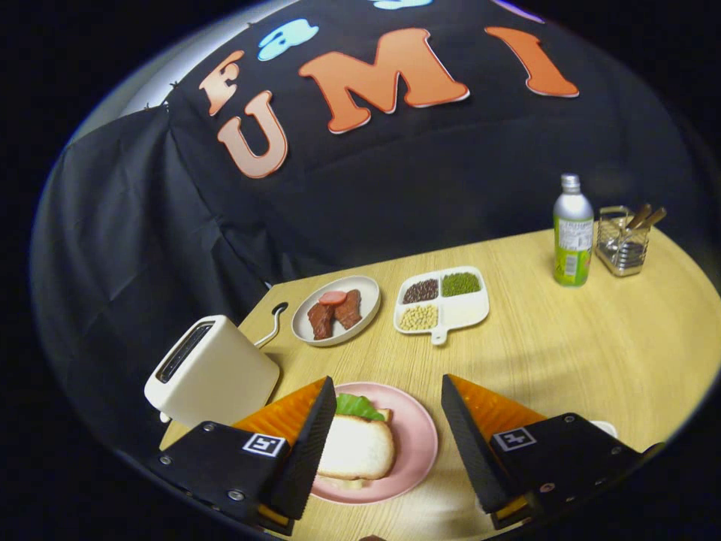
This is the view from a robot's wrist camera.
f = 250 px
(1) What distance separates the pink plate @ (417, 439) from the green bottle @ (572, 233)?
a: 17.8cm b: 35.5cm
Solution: b
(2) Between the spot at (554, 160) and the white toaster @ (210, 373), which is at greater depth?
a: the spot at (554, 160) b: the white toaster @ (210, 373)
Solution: a
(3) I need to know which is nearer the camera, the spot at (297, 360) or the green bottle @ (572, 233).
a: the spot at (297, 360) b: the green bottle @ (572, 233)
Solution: b
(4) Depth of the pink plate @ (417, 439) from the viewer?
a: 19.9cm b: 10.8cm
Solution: a
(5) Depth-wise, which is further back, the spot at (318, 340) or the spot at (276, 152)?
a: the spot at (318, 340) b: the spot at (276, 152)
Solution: b
